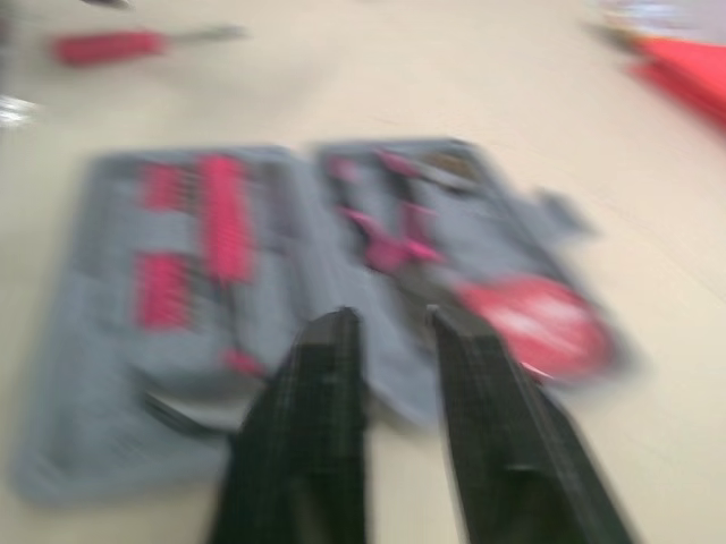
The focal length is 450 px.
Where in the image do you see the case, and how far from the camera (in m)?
[102,329], 0.186 m

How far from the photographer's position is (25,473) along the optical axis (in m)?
0.153

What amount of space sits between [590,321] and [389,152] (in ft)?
0.537

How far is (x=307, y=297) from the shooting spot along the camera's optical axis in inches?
8.10

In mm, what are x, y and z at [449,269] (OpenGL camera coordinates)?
(46, 0, -231)

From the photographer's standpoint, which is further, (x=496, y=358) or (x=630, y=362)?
(x=630, y=362)

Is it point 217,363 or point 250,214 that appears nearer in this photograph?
point 217,363

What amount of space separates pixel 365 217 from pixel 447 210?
54 millimetres

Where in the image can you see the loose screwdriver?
(112,44)

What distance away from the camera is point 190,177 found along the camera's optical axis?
259 millimetres

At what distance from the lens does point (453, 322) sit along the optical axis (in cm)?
8.3

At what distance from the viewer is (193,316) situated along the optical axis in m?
0.194

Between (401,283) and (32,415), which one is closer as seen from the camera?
(32,415)

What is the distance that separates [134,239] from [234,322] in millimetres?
76

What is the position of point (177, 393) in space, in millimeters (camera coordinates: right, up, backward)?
(-70, -47, -169)

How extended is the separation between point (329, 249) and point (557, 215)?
5.47 inches

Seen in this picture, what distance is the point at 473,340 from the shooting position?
0.249ft

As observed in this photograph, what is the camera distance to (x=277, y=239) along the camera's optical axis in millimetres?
233

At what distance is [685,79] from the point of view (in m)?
0.473
